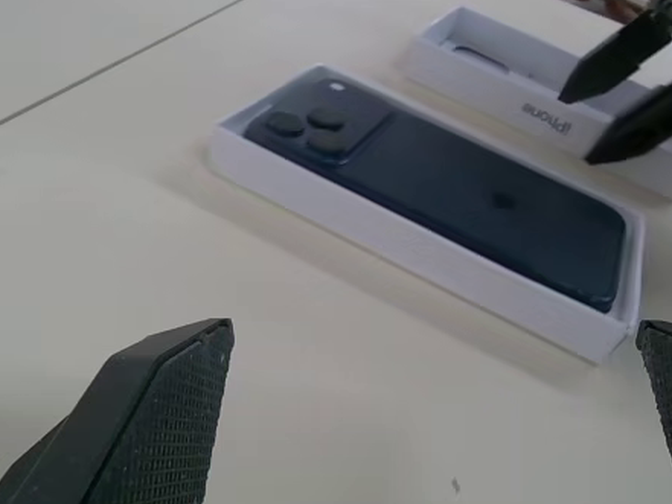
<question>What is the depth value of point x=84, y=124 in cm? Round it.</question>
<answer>25 cm</answer>
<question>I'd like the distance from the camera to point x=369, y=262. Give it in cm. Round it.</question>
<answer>23 cm</answer>
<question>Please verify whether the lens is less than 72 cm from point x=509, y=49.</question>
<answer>yes</answer>
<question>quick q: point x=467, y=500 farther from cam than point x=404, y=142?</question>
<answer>no</answer>
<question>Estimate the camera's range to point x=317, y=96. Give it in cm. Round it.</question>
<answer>26 cm</answer>
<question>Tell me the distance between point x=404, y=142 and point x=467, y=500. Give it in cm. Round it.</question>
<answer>15 cm</answer>
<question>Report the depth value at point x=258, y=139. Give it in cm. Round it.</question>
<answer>23 cm</answer>
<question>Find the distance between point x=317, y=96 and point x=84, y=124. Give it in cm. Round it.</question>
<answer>10 cm</answer>
